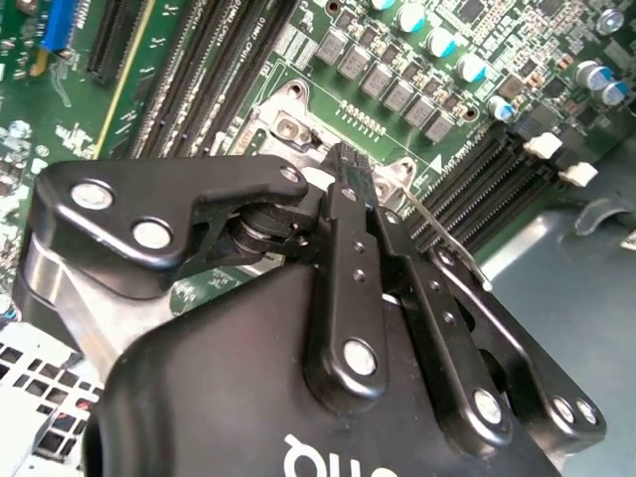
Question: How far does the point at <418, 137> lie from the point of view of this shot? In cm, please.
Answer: around 16.5 centimeters

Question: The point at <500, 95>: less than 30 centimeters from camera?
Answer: yes

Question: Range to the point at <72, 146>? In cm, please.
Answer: around 17.8 centimeters

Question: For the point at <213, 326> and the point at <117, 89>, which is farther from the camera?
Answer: the point at <117, 89>

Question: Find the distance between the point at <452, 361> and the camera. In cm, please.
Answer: around 7.8 centimeters

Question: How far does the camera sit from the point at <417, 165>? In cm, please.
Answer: around 17.1 centimeters

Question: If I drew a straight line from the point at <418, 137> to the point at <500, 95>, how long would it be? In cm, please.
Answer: around 3.4 centimeters

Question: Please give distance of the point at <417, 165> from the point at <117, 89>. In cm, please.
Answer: around 11.9 centimeters

